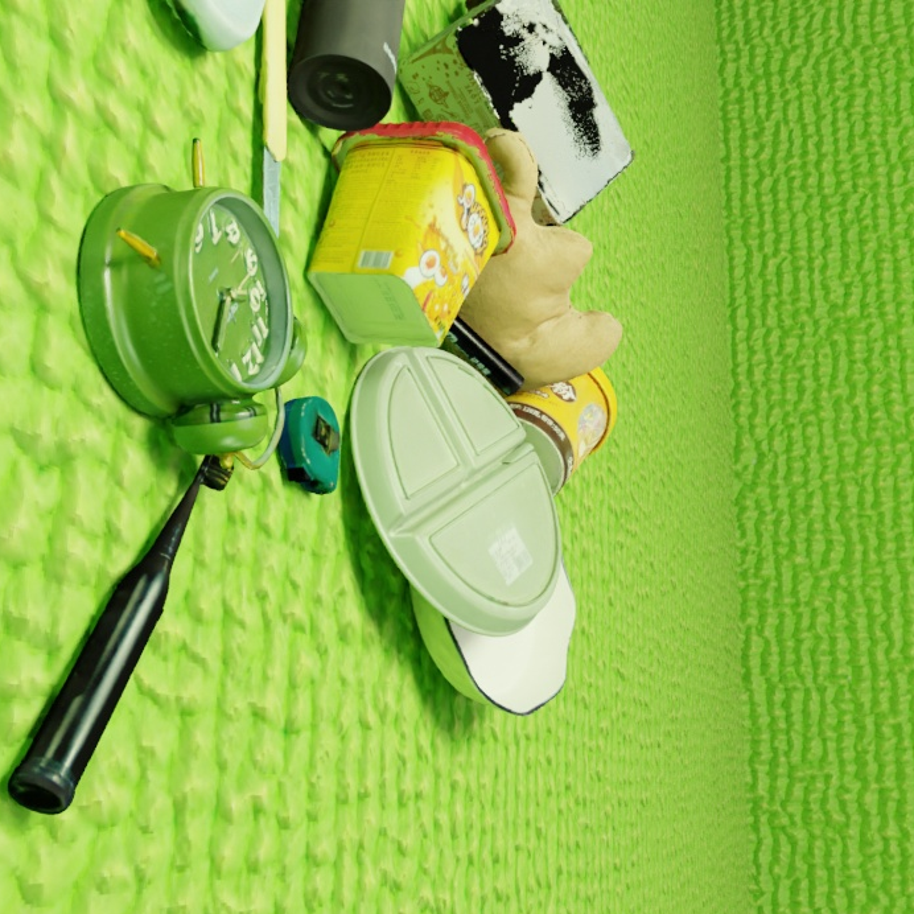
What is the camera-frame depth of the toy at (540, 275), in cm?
95.0
